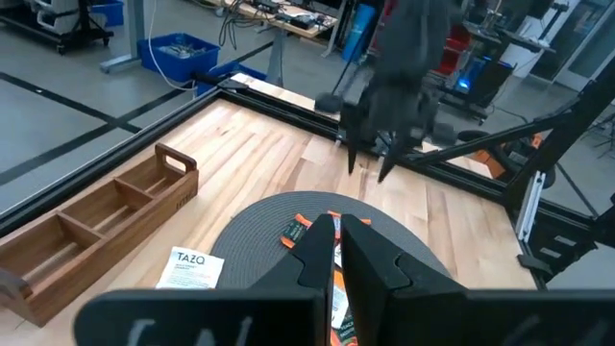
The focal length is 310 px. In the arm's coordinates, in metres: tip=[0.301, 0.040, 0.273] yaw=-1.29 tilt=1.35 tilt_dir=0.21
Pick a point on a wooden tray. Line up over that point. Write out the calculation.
Wooden tray: pixel (59, 254)
Where the gripper would land: below the picture
Offset right in the picture ≈ -0.235 m
Offset up in the picture ≈ 0.166 m
Picture right, in the arm's axes = (cos(yaw), sin(yaw)) = (cos(-1.29), sin(-1.29)) = (0.277, -0.961)
Picture up, in the arm's axes = (-sin(yaw), cos(yaw)) = (0.961, 0.277)
Move = offset right × picture right + offset up × picture up = -0.235 × (0.277, -0.961) + 0.166 × (0.961, 0.277) = (0.094, 0.272) m
Target = tip + move = (0.301, 0.040) + (0.094, 0.272) = (0.395, 0.312) m
Distance to move = √(0.094² + 0.272²) = 0.288 m
Already lined up (within 0.02 m)? 0.288 ≥ 0.02, so no
